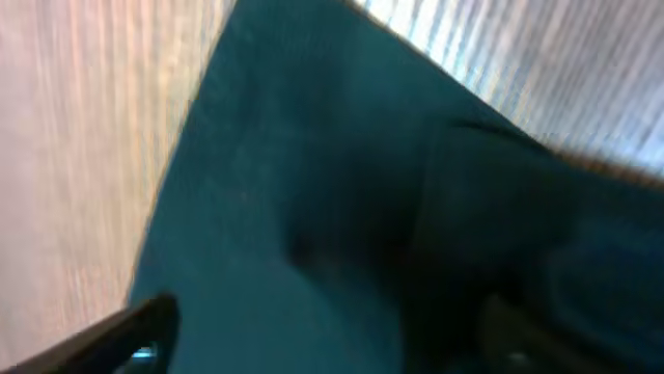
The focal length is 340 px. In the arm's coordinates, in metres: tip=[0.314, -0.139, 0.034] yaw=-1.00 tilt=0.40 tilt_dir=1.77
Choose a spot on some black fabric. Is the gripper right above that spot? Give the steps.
Black fabric: at (365, 206)
Going straight down, the gripper lands at: (368, 246)
Offset right in the picture ≈ -0.002 m
Offset up in the picture ≈ 0.016 m
Picture right, in the arm's axes = (cos(yaw), sin(yaw)) = (cos(-1.00), sin(-1.00)) = (0.540, -0.841)
Picture up, in the arm's axes = (-sin(yaw), cos(yaw)) = (0.841, 0.540)
Move = offset right * picture right + offset up * picture up = -0.002 * (0.540, -0.841) + 0.016 * (0.841, 0.540) = (0.012, 0.010) m
New position = tip + move = (0.314, -0.139) + (0.012, 0.010) = (0.326, -0.129) m
Length of the move = sqrt(0.012^2 + 0.010^2) = 0.016 m
Lined up (within 0.02 m)? 0.016 < 0.02, so yes
